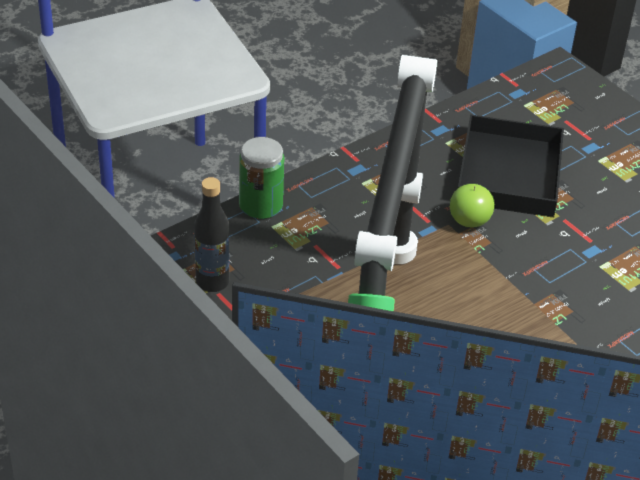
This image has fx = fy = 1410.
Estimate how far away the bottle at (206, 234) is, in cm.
240.5
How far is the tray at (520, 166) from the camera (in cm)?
276.2
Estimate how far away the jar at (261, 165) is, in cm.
266.3
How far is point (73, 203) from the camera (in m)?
1.873
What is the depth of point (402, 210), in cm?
250.0
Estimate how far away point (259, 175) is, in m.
2.570
